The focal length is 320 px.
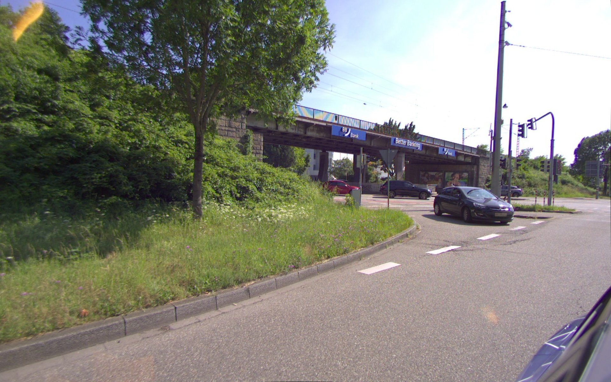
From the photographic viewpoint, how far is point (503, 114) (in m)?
20.4

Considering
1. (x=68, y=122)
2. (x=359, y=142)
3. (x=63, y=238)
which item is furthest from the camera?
(x=359, y=142)

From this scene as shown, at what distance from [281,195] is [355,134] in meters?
20.7

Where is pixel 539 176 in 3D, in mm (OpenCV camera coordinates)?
(41620, -1839, 55265)

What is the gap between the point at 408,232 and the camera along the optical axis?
31.3ft

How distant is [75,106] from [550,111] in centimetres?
2646

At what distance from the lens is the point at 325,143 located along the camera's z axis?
35311 mm

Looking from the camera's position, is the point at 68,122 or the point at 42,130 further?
the point at 68,122

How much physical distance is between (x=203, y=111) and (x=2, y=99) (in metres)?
6.99

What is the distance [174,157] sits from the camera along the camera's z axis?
11.3 m

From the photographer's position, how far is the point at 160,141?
1222 centimetres

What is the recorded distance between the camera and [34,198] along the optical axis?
7.49 meters

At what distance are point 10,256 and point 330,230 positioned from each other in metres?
5.83

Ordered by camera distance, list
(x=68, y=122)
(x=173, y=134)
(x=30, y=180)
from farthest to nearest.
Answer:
(x=173, y=134) → (x=68, y=122) → (x=30, y=180)

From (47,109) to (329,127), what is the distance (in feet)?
73.5

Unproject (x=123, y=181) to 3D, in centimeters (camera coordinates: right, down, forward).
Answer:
(-461, -14, 820)

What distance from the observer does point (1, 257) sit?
453 cm

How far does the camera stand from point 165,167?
386 inches

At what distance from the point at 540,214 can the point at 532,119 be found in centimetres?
1095

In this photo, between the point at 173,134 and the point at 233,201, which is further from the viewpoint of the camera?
the point at 173,134

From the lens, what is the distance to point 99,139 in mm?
10142

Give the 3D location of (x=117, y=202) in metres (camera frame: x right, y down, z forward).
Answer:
(-4.61, 0.36, 7.92)

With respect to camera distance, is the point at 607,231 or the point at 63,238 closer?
the point at 63,238
